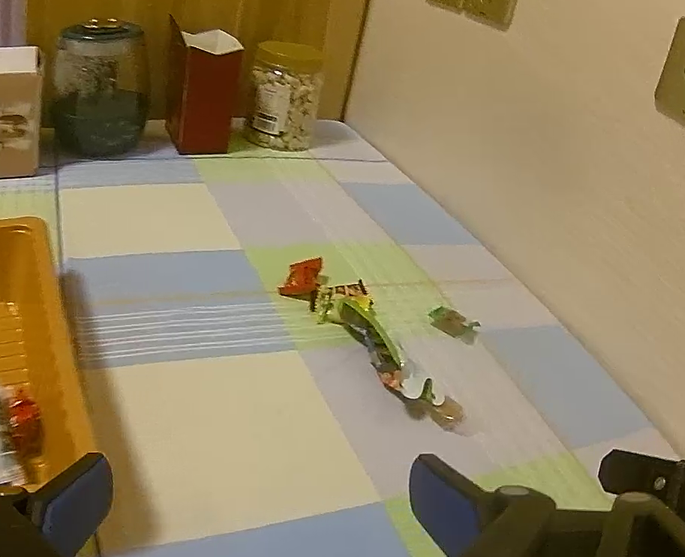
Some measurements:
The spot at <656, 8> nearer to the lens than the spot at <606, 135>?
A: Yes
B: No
A: Yes

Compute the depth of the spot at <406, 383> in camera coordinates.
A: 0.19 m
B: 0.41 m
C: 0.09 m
B: 0.41 m

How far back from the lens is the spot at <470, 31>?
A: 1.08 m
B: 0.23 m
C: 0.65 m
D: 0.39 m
C: 0.65 m

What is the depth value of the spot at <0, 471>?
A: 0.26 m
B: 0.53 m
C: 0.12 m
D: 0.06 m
A: 0.26 m

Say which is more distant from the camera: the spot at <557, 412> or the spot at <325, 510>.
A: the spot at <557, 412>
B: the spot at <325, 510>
A: the spot at <557, 412>

